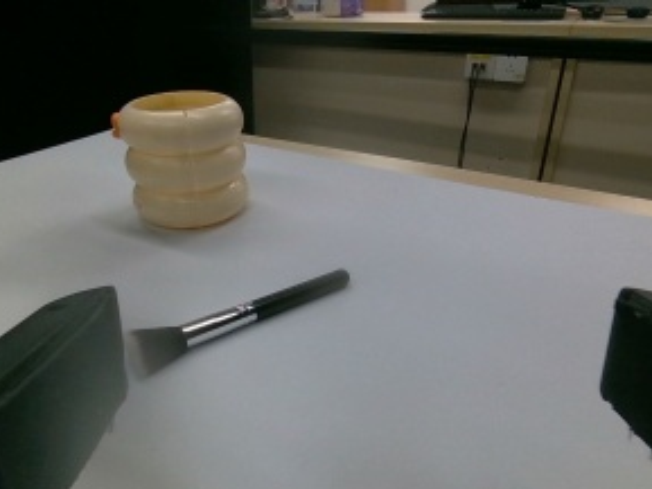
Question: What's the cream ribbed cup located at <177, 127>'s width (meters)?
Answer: roughly 0.098 m

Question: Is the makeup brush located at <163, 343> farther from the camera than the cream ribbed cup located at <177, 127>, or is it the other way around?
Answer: the cream ribbed cup

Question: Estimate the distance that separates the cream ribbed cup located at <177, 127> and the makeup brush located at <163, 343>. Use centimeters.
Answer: roughly 18.1 cm

